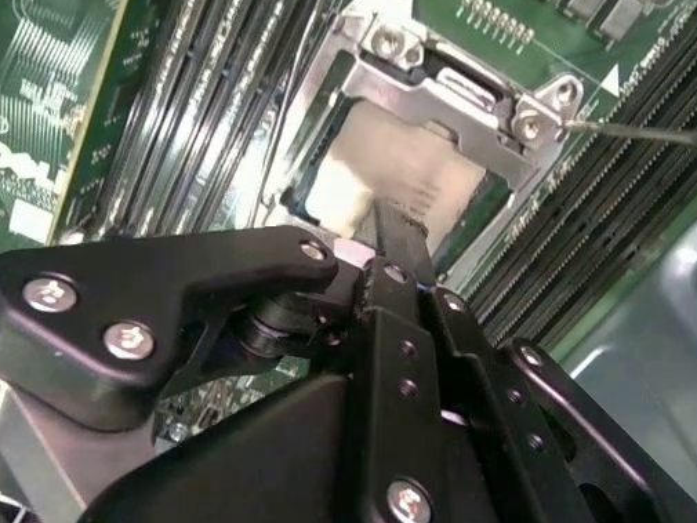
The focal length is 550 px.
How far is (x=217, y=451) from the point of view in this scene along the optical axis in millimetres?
67

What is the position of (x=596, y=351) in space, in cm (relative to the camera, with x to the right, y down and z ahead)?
(8.9, 3.2, 19.4)

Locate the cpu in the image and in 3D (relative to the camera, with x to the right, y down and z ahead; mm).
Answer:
[395, 167], at (14, -27, 160)

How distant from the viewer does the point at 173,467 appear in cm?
6.3

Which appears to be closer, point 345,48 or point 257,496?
point 257,496

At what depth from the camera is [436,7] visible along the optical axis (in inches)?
5.75

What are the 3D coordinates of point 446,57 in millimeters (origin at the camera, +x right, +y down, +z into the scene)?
(27, -56, 149)

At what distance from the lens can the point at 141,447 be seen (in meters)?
0.07

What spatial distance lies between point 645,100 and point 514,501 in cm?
12.7

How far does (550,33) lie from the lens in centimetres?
14.9

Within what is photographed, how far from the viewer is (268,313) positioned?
110 millimetres

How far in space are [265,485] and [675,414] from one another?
0.14 metres

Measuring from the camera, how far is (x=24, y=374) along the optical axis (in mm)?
67

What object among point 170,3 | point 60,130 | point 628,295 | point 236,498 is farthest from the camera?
point 628,295

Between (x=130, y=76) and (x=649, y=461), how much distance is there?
147 millimetres

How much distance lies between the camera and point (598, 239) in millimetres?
178

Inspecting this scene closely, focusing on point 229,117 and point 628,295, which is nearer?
point 229,117

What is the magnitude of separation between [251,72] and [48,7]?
0.185 feet
